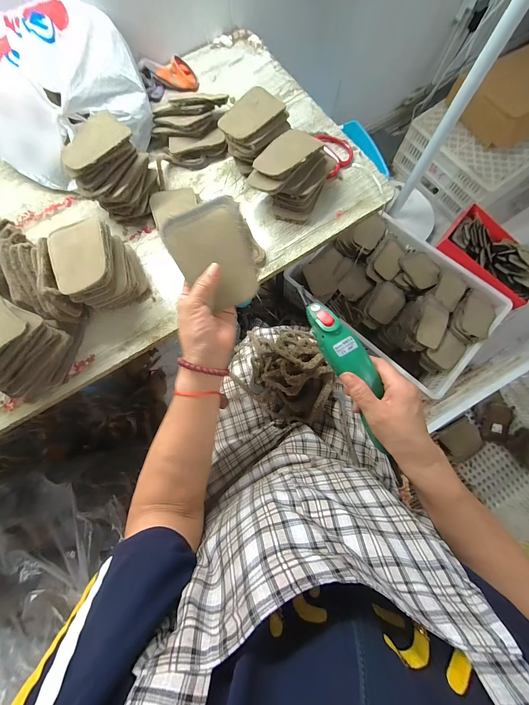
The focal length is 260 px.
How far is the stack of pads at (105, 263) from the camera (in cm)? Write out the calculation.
Opposite edges: (83, 219), (115, 308)
Real size ≈ 15.5 cm
Size in the image = √((115 − 83)² + (308 − 219)²) = 95 px
Distance from the camera = focal length × real size / size in the image = 260 × 15.5 / 95 = 42.4 cm
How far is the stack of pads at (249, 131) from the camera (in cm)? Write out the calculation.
Opposite edges: (278, 98), (230, 153)
Real size ≈ 14.3 cm
Size in the image = √((278 − 230)² + (153 − 98)²) = 73 px
Distance from the camera = focal length × real size / size in the image = 260 × 14.3 / 73 = 50.9 cm
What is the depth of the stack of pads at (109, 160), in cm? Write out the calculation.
Opposite edges: (79, 126), (146, 217)
Real size ≈ 20.6 cm
Size in the image = √((146 − 79)² + (217 − 126)²) = 113 px
Distance from the camera = focal length × real size / size in the image = 260 × 20.6 / 113 = 47.4 cm
